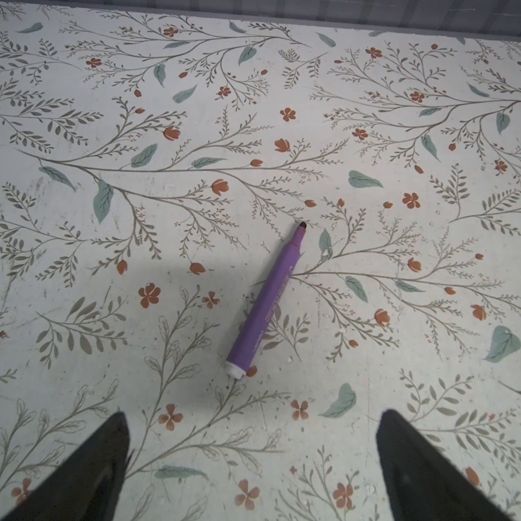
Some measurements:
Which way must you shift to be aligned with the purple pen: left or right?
right
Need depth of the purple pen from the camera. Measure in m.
0.206
